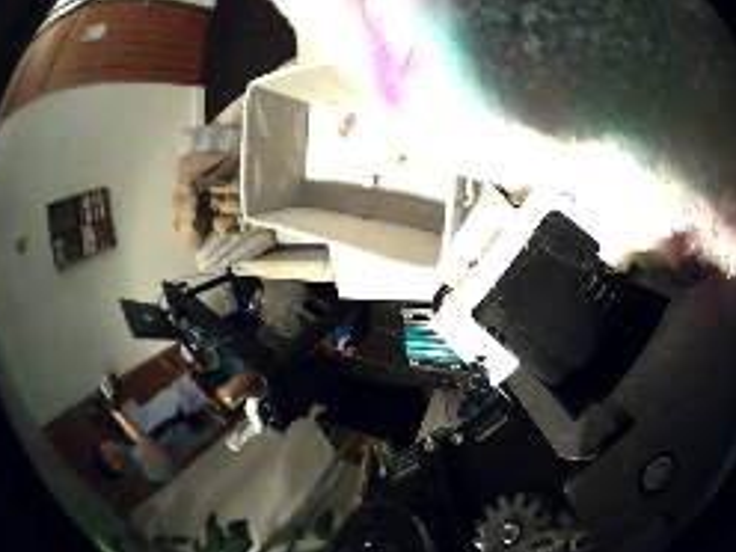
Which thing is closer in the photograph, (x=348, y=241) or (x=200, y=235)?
(x=348, y=241)

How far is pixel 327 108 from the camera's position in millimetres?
362

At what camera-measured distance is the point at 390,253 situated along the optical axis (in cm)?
25.9

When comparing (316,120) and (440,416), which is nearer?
(316,120)

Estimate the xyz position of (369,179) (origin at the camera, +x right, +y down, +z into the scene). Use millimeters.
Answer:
(1, -173, 380)

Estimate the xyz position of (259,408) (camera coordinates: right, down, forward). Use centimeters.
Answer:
(-38.7, 48.0, 70.3)

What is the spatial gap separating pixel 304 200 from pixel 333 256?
0.14 meters

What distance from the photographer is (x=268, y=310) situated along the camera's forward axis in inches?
53.19

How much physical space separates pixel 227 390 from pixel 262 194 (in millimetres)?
664

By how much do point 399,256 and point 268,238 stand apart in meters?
0.95

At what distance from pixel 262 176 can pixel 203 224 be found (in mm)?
606

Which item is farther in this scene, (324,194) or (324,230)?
(324,194)

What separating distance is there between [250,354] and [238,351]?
4.9cm

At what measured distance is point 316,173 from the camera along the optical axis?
1.391 feet

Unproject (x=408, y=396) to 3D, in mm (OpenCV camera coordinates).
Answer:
(272, 857, 1483)

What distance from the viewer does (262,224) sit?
1.091 feet

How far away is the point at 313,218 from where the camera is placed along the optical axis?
37.4 centimetres

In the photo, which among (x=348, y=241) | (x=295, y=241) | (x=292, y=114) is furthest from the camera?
(x=295, y=241)

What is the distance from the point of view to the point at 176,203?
0.70 metres

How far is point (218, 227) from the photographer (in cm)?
79.3

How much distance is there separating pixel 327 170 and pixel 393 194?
146 mm

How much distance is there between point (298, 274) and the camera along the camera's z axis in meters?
0.82

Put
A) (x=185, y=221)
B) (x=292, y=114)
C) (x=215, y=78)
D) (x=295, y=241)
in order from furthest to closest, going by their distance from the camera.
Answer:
(x=215, y=78)
(x=295, y=241)
(x=185, y=221)
(x=292, y=114)
